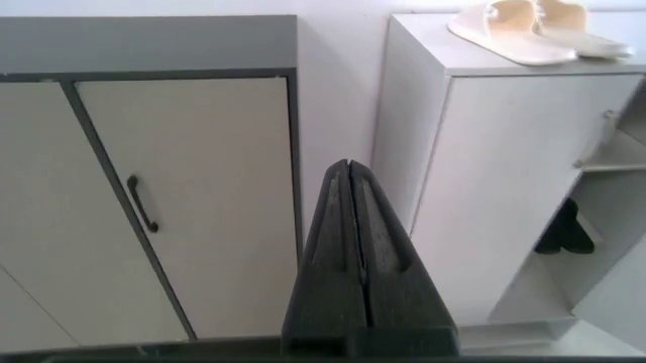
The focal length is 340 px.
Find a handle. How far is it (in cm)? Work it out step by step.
Pixel: (611, 117)
Opposite edges: (583, 167), (615, 113)
Span in pixels = sqrt((615 - 583)^2 + (167 - 113)^2) = 63 px
Real span ≈ 7.7 cm
Distance = focal length * real span / span in pixels = 340 * 7.7 / 63 = 41.6 cm
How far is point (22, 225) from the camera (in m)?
0.462
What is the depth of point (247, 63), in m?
0.337
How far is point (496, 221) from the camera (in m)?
0.504
